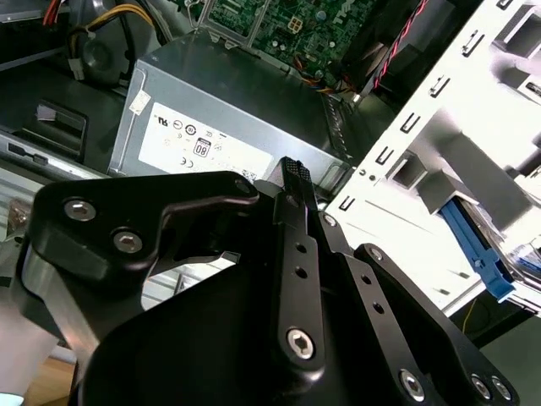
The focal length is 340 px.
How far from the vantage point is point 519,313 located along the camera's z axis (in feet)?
5.457

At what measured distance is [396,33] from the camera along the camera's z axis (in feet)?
0.626

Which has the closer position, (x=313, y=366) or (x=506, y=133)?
(x=313, y=366)

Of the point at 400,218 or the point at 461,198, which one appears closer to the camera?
the point at 461,198

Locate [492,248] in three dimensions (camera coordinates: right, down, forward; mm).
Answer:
(194, 41, 288)

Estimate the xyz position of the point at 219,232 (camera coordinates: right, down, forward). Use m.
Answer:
(-0.016, 0.010, 0.108)

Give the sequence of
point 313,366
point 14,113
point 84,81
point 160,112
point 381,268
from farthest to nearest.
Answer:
point 84,81 > point 14,113 > point 160,112 > point 381,268 > point 313,366

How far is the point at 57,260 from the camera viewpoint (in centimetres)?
6.9

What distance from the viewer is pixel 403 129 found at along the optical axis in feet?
0.591

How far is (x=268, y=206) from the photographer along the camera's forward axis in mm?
121

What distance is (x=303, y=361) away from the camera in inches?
2.38

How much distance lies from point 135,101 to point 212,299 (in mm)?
160

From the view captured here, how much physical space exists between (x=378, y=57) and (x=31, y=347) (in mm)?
459

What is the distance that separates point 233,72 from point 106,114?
141 millimetres

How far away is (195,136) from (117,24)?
0.189m

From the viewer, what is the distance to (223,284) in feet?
0.266

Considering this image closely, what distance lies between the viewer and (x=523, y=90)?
300mm

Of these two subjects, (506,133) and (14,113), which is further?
(506,133)

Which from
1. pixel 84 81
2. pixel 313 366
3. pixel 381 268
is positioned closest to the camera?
pixel 313 366

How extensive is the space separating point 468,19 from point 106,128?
0.892 ft

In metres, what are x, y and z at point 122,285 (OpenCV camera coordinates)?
(-0.031, 0.017, 0.069)

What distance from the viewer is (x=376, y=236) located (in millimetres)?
441

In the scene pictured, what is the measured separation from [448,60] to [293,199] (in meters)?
0.107
